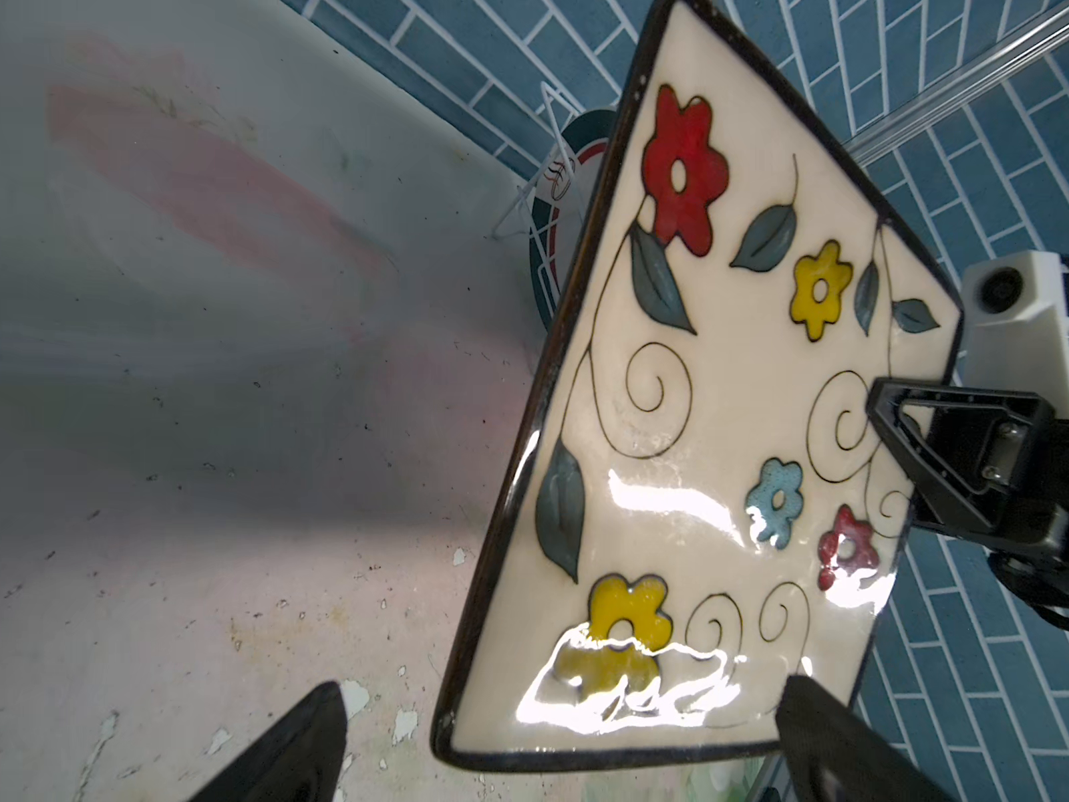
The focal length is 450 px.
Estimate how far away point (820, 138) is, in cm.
15.7
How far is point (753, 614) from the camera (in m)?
0.174
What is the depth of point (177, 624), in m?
0.186
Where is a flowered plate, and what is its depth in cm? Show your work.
Position in the image: (687, 566)
Endpoints: (626, 765), (823, 125)
Apparent size = sqrt((823 - 626)^2 + (765 - 125)^2) = 670 px
Physical size ≈ 21.4 cm
Distance from the camera = focal length * physical size / apparent size = 450 * 21.4 / 670 = 14.4 cm
